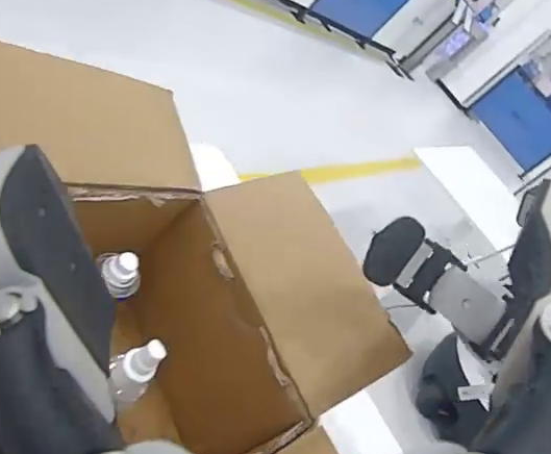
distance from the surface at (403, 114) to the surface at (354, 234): 267.7 centimeters.
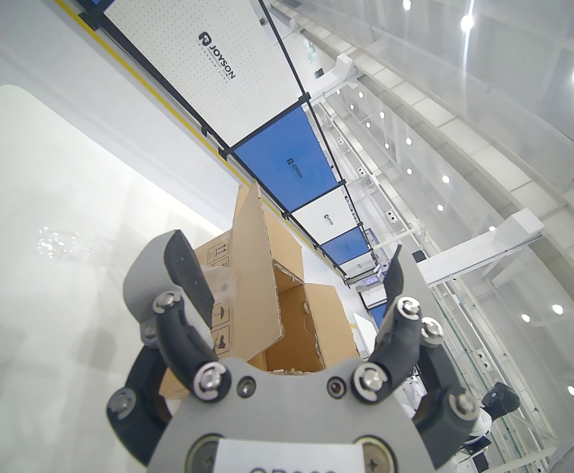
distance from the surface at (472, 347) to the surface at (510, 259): 321.5 centimeters.
